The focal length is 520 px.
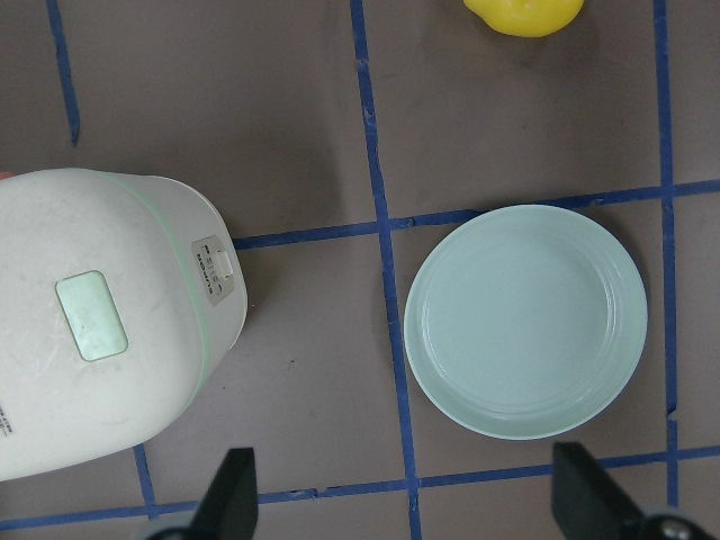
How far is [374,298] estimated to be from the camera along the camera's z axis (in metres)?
0.46

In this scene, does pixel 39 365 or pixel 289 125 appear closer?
pixel 39 365

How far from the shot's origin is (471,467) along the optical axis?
0.48 m

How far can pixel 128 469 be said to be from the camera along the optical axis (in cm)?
49.1

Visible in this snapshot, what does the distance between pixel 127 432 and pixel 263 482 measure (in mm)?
233

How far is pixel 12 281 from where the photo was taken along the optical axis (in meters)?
0.27

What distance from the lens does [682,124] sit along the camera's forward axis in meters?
0.43

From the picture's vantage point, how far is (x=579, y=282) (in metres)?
0.45

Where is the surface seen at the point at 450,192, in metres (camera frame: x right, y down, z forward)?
(0.075, -0.065, 0.443)

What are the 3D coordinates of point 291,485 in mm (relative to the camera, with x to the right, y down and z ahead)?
(-66, 202, 491)

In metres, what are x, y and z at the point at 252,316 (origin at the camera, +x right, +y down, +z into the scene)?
(-0.097, 0.041, 0.464)

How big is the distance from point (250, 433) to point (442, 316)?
0.681 feet

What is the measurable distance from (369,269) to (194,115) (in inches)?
7.72

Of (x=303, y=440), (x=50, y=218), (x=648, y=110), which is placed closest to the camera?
(x=50, y=218)

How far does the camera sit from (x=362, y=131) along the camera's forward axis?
436 millimetres

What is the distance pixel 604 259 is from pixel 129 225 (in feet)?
1.19

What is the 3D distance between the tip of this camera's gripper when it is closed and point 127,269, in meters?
0.18

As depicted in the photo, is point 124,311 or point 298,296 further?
point 298,296

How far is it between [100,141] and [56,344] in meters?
0.23

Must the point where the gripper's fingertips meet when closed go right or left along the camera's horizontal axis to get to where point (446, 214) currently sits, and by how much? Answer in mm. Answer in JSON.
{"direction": "right", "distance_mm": 60}

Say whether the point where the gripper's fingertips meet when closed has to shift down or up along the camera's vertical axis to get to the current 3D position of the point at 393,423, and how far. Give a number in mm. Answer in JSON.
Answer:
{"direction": "down", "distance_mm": 83}

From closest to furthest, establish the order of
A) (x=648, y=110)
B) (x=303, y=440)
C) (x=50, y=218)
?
(x=50, y=218) → (x=648, y=110) → (x=303, y=440)

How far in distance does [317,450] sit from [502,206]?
0.905ft

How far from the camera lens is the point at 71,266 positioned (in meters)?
0.27

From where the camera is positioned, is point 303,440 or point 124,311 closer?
point 124,311

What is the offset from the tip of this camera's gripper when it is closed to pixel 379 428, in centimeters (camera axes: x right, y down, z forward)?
(0.4, 8.7, 32.0)

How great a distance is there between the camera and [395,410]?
47.7 centimetres
